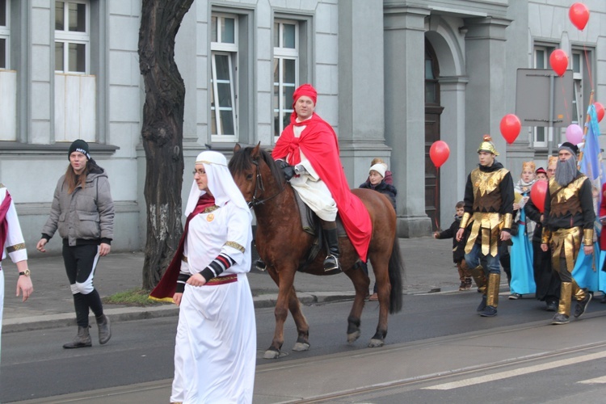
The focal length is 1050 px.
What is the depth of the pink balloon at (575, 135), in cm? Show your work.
Edges: (574, 123), (574, 144)
Physical size ≈ 32.9 cm
Size in pixels = 144 - 123 = 21 px
Distance = focal length × physical size / size in pixels = 1050 × 32.9 / 21 = 1645.0 cm
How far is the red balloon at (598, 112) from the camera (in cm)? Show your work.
Edges: (595, 101), (600, 122)
Physical size ≈ 35.4 cm
Size in pixels = √((600 - 595)² + (122 - 101)²) = 22 px
Distance = focal length × physical size / size in pixels = 1050 × 35.4 / 22 = 1689.5 cm
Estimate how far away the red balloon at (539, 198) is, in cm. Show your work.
Edges: (545, 180), (540, 212)
Physical size ≈ 40.1 cm
Size in pixels = √((545 - 540)² + (212 - 180)²) = 32 px
Distance = focal length × physical size / size in pixels = 1050 × 40.1 / 32 = 1315.8 cm
